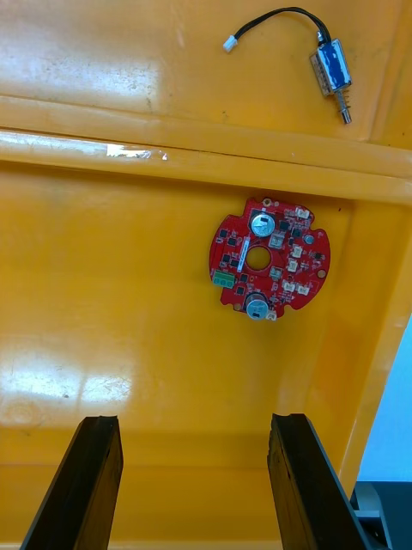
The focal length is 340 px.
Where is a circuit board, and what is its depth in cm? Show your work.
Pixel: (299, 262)
Endpoints: (211, 248), (327, 273)
Span in the image = sqrt((327 - 211)^2 + (273 - 248)^2) = 119 px
Physical span: about 9.2 cm
Depth = focal length * physical span / span in the image = 340 * 9.2 / 119 = 26.3 cm
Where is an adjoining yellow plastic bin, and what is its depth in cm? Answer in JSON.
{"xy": [119, 159], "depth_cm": 17.7}
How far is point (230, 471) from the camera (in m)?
0.33
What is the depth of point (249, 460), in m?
0.33
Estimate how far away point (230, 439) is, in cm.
31.9
